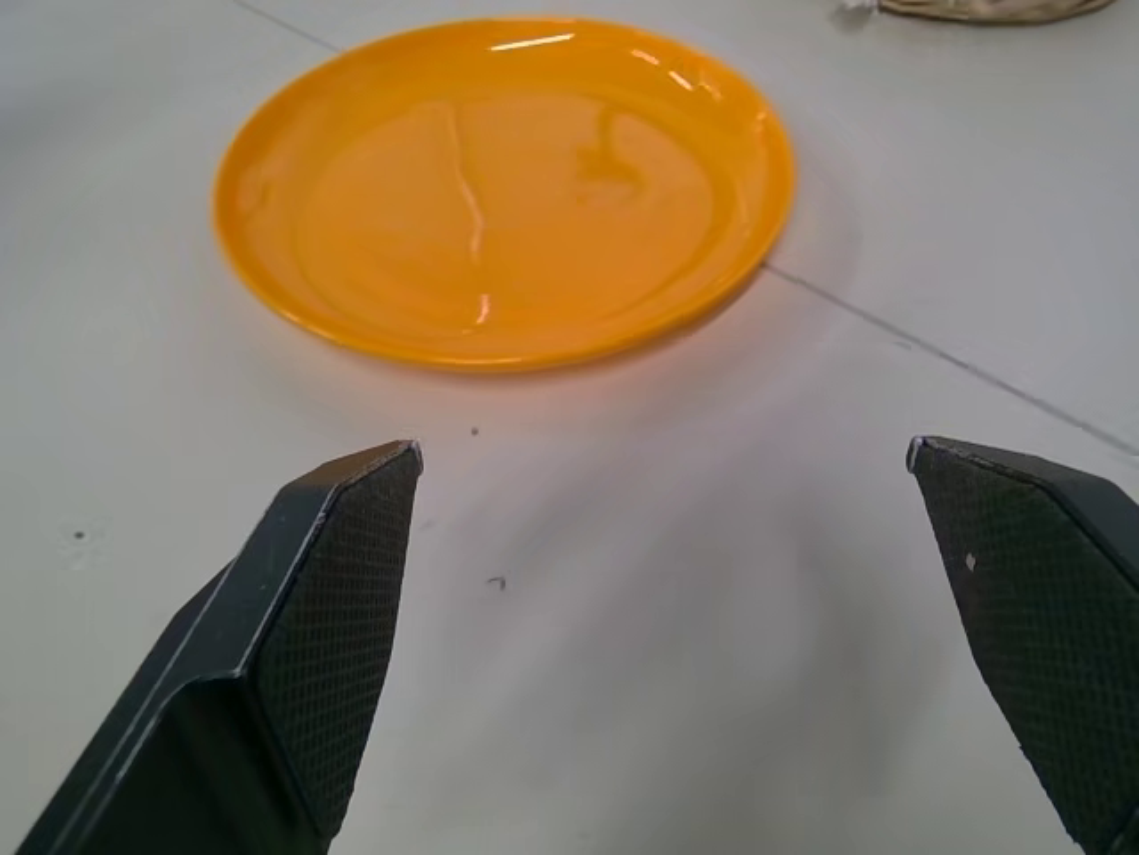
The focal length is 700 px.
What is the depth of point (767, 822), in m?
0.134
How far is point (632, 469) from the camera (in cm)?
19.5
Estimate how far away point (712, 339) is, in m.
0.229
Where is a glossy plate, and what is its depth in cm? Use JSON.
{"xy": [509, 195], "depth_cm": 27.5}
